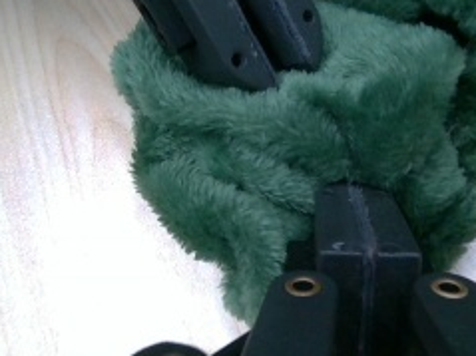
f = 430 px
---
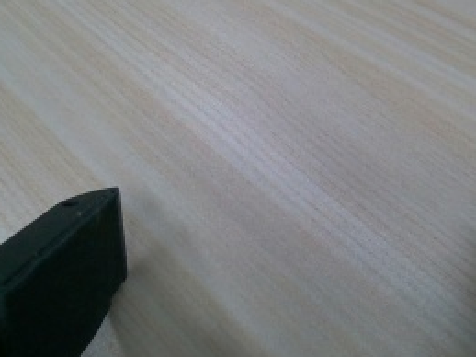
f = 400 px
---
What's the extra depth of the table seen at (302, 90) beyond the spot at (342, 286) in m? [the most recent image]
0.026 m
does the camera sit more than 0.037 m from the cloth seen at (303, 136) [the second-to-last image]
yes
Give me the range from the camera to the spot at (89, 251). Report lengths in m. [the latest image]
0.071 m
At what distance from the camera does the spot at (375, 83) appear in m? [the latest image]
0.120 m
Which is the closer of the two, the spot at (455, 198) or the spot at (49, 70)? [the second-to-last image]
the spot at (455, 198)
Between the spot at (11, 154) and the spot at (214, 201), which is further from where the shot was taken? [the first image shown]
the spot at (11, 154)
